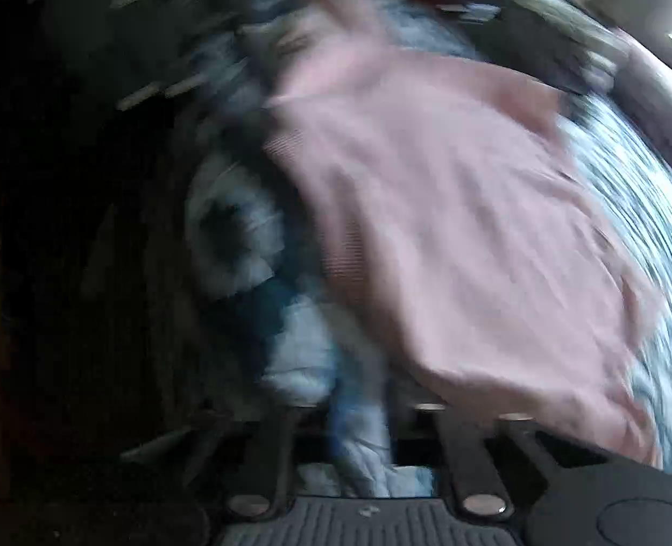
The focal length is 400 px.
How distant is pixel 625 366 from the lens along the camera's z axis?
24.6 centimetres

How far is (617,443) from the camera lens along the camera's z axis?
0.615ft

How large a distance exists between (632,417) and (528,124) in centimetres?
32.3

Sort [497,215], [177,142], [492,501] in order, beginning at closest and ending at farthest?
1. [492,501]
2. [177,142]
3. [497,215]

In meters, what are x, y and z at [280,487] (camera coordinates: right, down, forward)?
(-0.010, 0.036, 0.061)

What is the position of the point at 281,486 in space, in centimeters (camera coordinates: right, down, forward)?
(-1.0, 3.6, 6.1)

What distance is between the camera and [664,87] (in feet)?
2.851

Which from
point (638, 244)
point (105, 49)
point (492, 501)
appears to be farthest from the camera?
point (638, 244)

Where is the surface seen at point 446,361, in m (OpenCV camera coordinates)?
(0.051, 0.041, 0.178)

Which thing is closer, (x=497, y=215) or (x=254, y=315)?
(x=254, y=315)

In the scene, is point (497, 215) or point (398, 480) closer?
point (398, 480)

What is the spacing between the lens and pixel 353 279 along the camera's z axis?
0.191m

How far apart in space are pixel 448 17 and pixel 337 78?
0.432m

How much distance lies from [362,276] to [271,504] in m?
0.142

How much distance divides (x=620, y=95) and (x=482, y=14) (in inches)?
33.69

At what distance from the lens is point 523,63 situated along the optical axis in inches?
19.59

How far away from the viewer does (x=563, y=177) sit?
35.8 centimetres

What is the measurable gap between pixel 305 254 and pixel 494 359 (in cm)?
11.2

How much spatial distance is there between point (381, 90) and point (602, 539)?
314 mm

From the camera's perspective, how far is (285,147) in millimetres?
223

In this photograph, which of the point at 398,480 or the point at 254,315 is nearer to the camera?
the point at 398,480

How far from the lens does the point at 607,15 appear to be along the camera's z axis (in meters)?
1.259

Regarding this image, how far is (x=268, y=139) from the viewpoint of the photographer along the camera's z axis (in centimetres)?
23.1
